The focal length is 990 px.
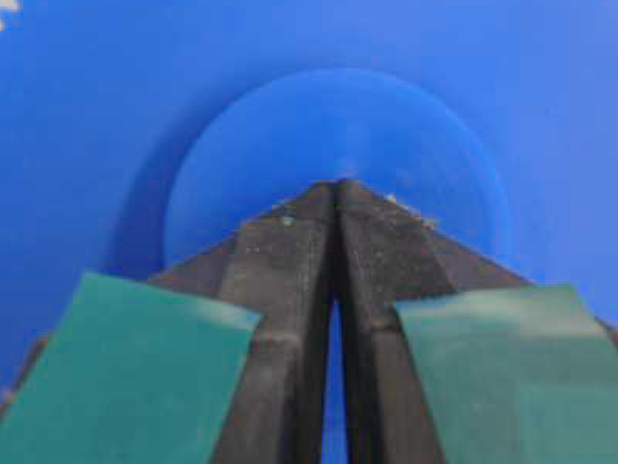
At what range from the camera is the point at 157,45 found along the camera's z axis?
0.166 meters

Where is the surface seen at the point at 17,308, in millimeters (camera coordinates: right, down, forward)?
(-50, 13, 172)

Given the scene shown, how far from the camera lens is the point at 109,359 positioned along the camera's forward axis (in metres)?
0.080

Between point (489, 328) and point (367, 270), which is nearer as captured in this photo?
point (489, 328)

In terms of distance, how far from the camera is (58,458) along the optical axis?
2.70 inches

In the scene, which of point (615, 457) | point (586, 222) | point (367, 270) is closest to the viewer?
point (615, 457)

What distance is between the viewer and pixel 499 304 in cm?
9.0

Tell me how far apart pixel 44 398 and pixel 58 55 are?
105 mm

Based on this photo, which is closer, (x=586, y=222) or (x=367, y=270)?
(x=367, y=270)

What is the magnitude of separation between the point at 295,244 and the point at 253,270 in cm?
1.0

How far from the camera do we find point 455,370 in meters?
0.080

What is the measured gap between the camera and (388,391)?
0.263 ft

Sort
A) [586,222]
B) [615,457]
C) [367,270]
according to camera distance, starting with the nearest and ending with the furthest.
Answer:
[615,457] < [367,270] < [586,222]

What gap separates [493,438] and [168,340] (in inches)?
1.10

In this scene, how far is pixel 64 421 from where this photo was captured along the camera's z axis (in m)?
0.073

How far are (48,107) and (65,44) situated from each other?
0.037 feet

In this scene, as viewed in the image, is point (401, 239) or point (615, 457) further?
point (401, 239)

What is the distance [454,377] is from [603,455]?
1.4 cm

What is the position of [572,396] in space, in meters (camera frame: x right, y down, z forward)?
(0.020, 0.012, 0.076)

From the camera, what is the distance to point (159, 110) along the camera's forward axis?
16.5 centimetres

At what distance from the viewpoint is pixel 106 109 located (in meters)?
0.166

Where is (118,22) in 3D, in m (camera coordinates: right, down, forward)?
(-0.032, -0.036, 0.167)
